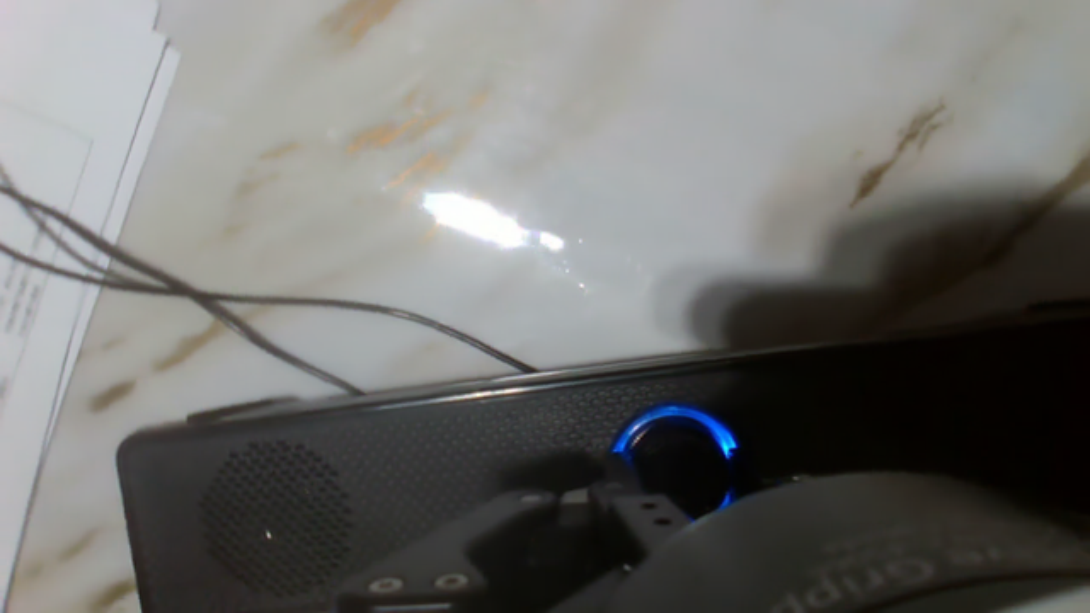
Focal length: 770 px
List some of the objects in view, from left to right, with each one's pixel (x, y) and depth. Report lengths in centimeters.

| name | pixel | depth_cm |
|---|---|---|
| white paper sheet | [84, 85] | 27.4 |
| black soundbar speaker | [268, 506] | 21.9 |

